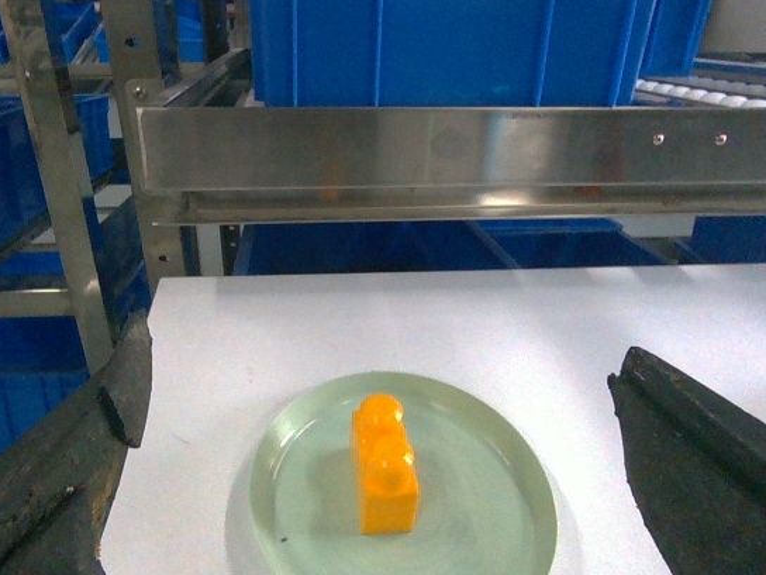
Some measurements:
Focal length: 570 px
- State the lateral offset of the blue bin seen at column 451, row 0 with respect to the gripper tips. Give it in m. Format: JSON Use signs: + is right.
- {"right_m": 0.090}
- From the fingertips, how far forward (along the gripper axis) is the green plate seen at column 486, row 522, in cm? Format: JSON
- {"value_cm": 13.1}
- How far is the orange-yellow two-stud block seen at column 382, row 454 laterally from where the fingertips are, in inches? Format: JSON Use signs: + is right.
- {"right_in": 0.9}
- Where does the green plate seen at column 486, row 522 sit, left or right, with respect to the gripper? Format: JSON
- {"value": "right"}
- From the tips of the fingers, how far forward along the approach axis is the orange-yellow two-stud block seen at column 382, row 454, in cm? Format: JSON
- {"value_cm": 14.0}
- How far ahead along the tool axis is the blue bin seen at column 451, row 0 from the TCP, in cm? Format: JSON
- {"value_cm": 39.8}
